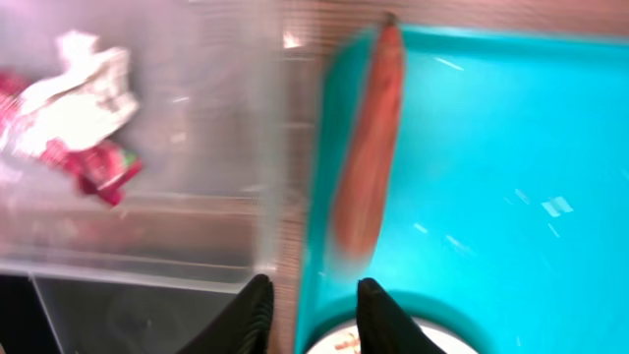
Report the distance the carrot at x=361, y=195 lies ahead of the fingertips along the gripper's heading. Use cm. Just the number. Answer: 14.4
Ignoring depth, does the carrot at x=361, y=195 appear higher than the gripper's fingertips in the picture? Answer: yes
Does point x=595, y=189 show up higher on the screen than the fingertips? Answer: yes
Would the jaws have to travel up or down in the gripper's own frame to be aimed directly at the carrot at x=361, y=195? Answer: down
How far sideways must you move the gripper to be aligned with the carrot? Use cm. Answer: right 3.6
